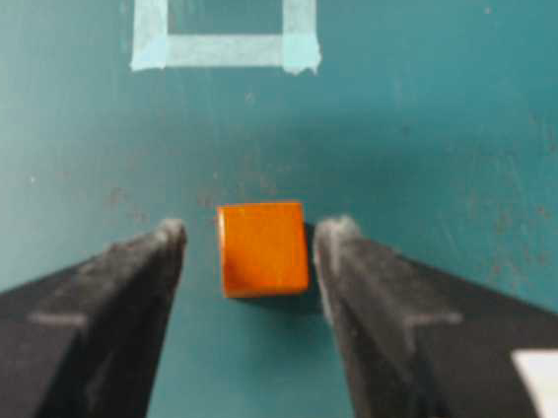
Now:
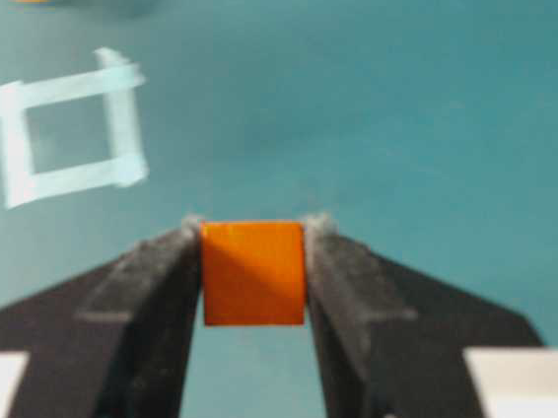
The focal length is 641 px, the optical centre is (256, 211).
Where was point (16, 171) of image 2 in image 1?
[146, 25]
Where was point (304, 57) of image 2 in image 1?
out of view
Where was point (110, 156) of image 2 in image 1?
[276, 30]
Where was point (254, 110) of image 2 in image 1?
[481, 7]
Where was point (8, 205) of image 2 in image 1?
[127, 68]
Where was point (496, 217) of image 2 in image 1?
out of view
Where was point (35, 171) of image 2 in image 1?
[173, 30]
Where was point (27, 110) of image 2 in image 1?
out of view
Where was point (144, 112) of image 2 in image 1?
out of view
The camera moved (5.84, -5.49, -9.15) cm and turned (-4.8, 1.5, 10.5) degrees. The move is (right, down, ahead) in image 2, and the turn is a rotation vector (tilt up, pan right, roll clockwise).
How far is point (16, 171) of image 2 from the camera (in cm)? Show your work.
Match in image 1: (146, 25)
Lens distortion: small
Without the rotation = (146, 25) rotated by (4.8, -1.5, -10.5) degrees = (87, -10)
Parallax in y = -10 - 171 = -181 px
Pixels from centre = -10 - 211 = -221 px
Depth = (focal length × move down - pixels from centre × move ahead) / parallax = (641 × (-5.49) - (-221) × (-9.15)) / (-181) = (-3519.09 - 2022.15) / (-181) = -5541.24 / (-181) = 30.6 cm
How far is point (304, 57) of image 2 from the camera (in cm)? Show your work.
Match in image 1: out of view, so can't triangulate
Depth by eye ≈ 31.7 cm
